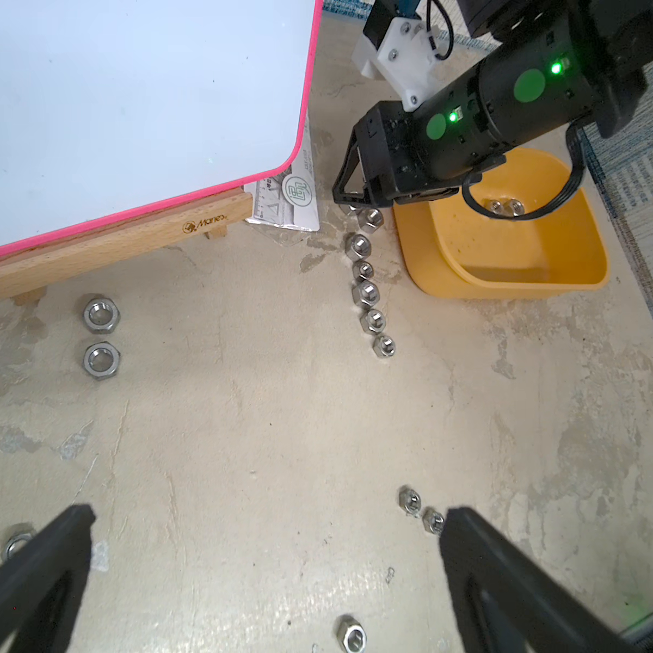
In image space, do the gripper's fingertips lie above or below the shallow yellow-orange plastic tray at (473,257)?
below
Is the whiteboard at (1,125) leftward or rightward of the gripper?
left
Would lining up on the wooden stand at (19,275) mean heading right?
nope
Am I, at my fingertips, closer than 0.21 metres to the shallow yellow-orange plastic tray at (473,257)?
nope
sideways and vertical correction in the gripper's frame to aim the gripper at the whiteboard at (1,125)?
left: 0.139 metres / up: 0.086 metres
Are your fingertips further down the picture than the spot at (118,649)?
nope
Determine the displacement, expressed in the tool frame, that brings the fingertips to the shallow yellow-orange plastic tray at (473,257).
right: 0.230 metres / down: 0.045 metres / forward: 0.349 metres
